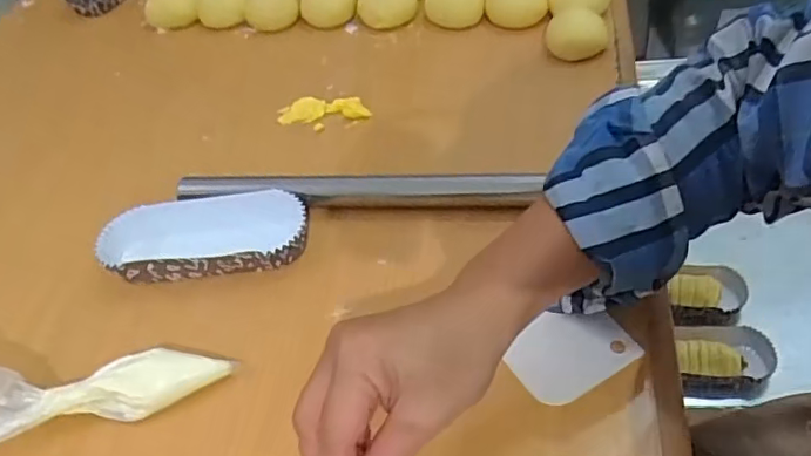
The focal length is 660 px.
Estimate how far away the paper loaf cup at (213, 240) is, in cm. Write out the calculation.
Endpoints: (94, 251), (307, 224)
Actual size ~ 15.8 cm
Size in the image = sqrt((307 - 94)**2 + (251 - 224)**2) = 215 px
Depth = focal length * actual size / size in the image = 660 * 15.8 / 215 = 48.5 cm
